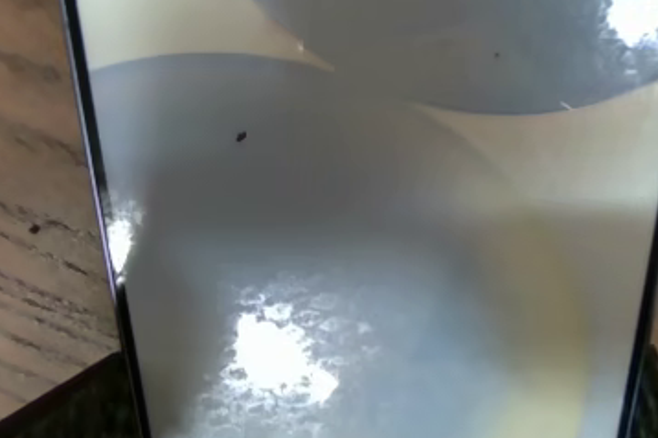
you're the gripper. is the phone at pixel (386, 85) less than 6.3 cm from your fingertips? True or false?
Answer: true
